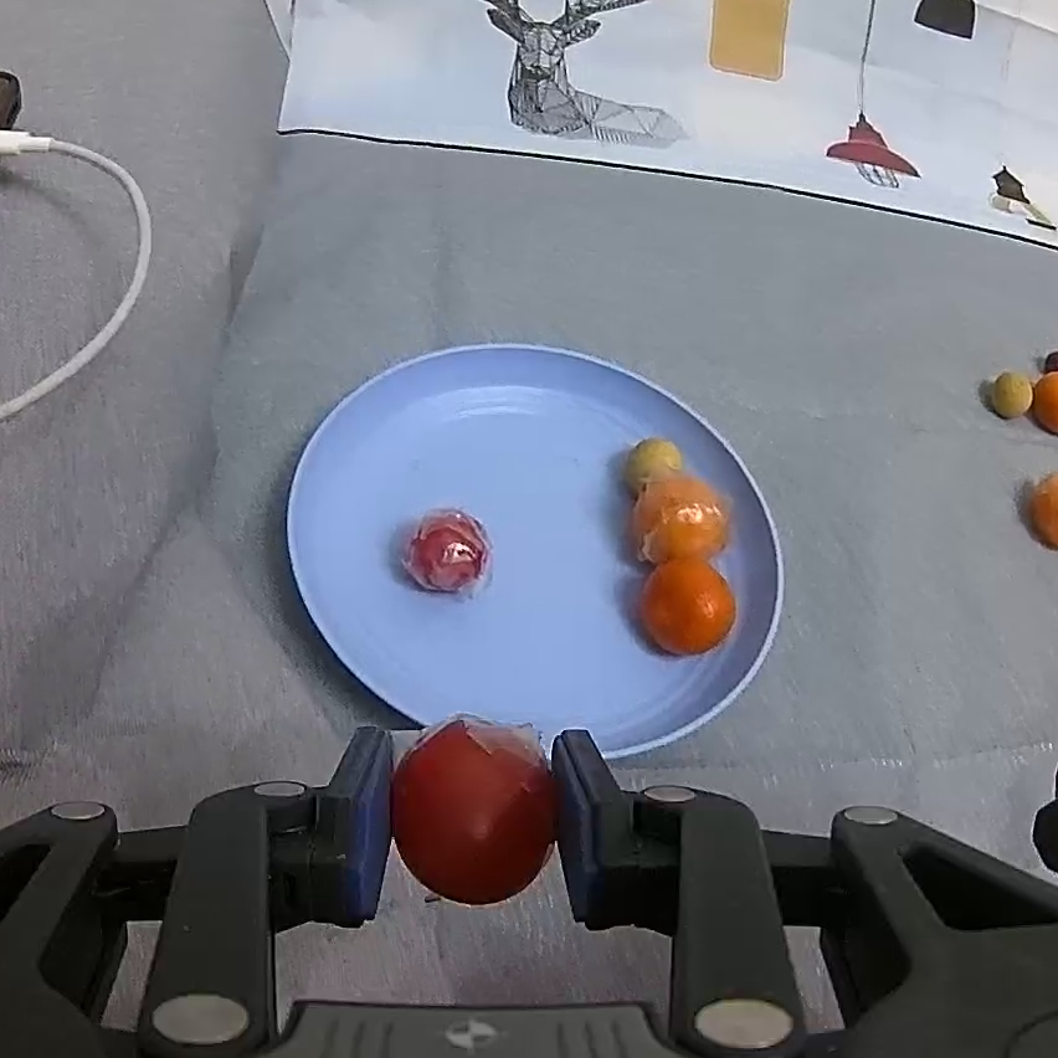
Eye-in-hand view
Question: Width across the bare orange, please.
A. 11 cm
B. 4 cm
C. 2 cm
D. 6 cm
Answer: B.

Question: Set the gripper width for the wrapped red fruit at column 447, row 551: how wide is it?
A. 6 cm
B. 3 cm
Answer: B.

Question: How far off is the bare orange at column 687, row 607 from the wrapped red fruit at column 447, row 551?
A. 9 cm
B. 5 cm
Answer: A.

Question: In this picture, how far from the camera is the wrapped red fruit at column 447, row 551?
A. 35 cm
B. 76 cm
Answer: A.

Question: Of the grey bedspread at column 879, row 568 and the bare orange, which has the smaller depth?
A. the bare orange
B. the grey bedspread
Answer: A.

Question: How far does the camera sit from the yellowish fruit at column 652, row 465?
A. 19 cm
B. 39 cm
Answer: B.

